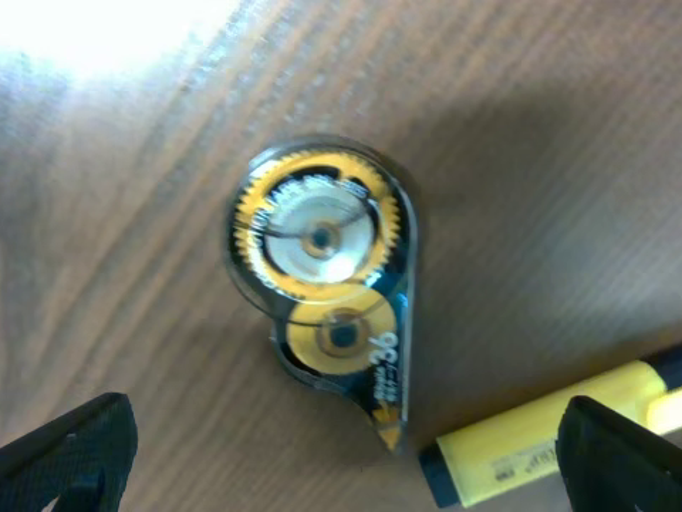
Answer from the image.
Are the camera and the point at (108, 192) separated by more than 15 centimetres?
No
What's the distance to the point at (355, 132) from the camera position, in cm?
Estimated at 11.6 centimetres.
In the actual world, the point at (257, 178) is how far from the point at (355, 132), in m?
Best guess: 0.027 metres.
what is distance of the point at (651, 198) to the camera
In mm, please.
134 millimetres, roughly.
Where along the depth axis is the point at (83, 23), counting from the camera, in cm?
9.9 centimetres from the camera.
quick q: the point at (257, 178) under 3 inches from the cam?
No
